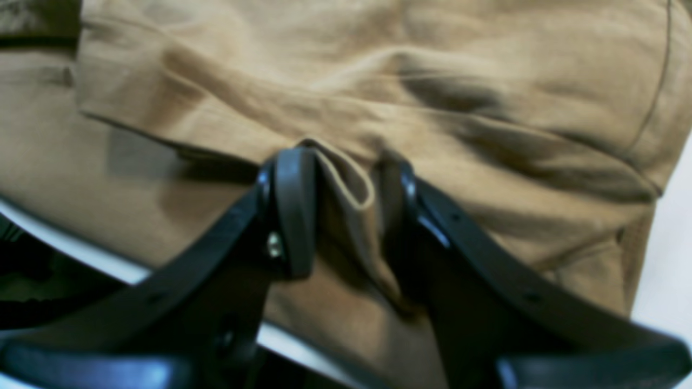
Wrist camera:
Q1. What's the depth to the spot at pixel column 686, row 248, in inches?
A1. Approx. 3.9 in.

